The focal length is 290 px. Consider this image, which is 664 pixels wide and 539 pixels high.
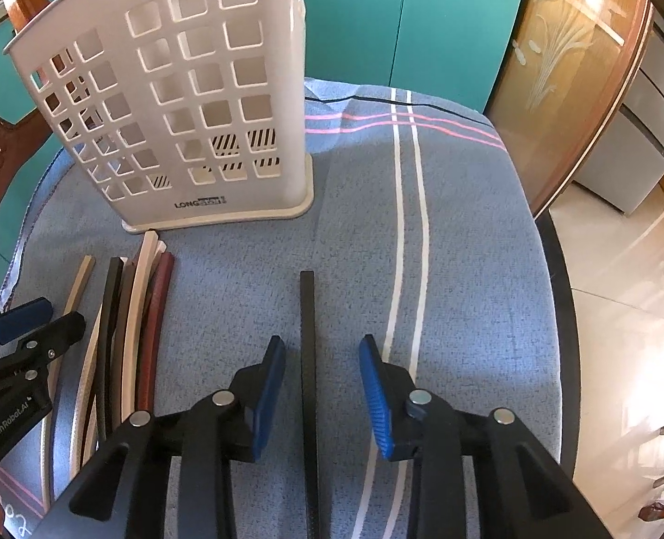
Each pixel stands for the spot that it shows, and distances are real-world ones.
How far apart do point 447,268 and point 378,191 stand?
0.198 ft

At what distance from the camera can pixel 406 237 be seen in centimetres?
14.8

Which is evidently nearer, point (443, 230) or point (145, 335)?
point (145, 335)

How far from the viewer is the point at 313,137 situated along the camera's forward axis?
0.192m

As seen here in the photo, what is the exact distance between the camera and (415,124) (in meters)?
0.186

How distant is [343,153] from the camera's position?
18.1 cm

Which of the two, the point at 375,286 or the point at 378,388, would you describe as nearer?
the point at 378,388

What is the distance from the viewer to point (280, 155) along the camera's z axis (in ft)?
0.408

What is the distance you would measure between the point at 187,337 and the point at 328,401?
2.90 inches

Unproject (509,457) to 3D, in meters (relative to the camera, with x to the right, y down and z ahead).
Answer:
(0.043, 0.045, 0.048)

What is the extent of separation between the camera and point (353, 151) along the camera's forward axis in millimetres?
180

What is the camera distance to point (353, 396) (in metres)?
0.113

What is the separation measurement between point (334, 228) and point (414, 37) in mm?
1072

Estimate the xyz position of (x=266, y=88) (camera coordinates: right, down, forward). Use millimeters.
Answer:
(-25, -70, 92)

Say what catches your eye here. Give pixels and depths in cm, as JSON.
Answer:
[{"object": "single black chopstick", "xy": [308, 366], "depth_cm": 11.8}]

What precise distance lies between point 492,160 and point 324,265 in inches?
5.85

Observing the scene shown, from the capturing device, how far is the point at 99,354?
106 mm

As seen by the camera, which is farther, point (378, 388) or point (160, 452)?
point (378, 388)
